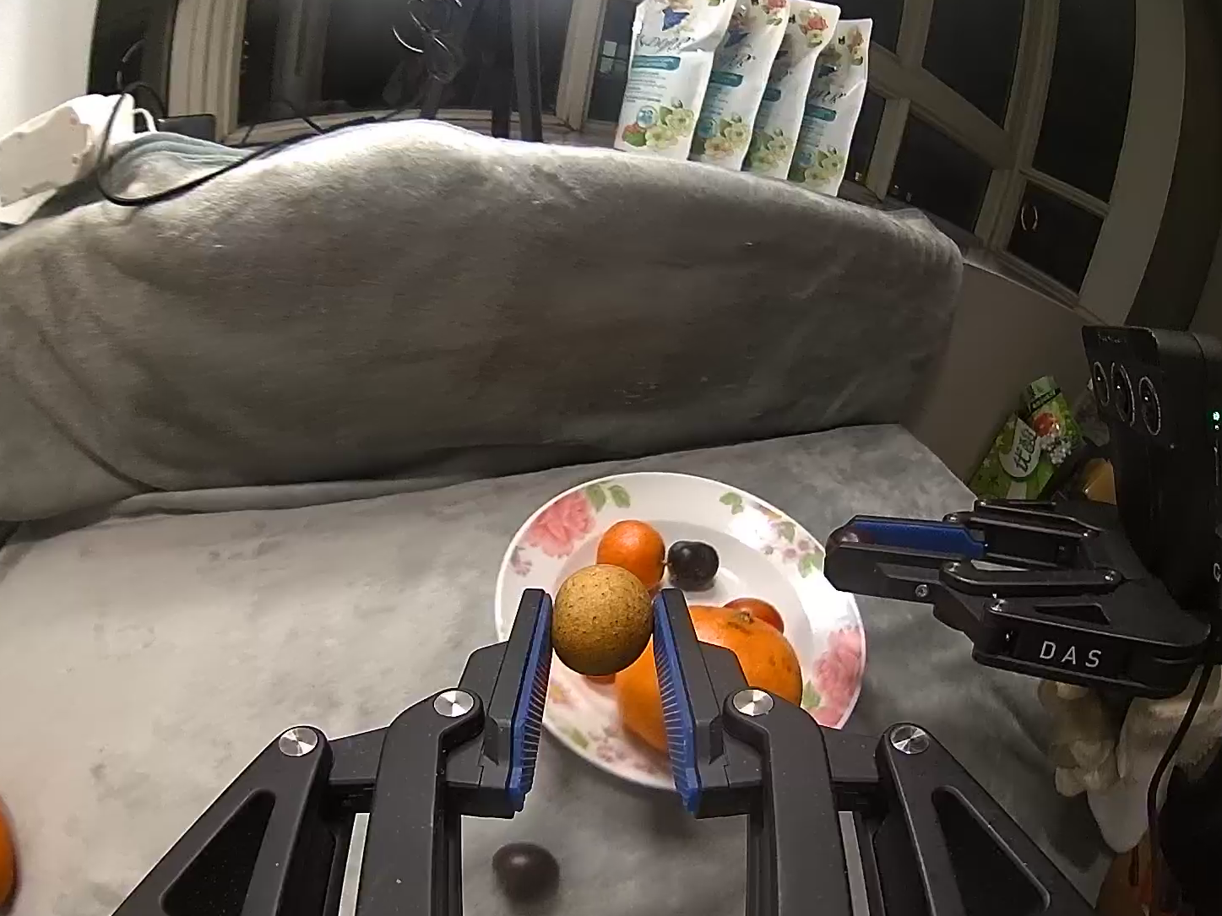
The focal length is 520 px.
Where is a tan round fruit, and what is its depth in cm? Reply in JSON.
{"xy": [601, 609], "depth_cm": 11.3}
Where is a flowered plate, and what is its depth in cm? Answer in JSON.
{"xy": [770, 555], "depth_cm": 27.5}
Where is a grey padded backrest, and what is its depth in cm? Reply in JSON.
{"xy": [385, 300], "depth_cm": 22.8}
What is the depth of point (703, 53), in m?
0.343
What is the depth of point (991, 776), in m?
0.182
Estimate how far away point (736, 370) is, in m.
0.357
